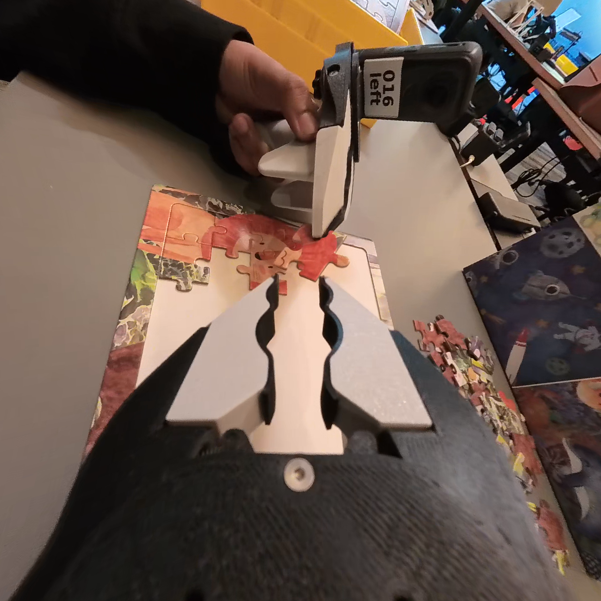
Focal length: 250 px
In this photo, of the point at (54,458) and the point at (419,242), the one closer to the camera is the point at (54,458).
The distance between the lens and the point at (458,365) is 24.5 cm.
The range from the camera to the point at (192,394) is 7.0 cm.
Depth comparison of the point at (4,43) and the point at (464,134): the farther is the point at (464,134).
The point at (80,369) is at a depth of 13.4 cm.
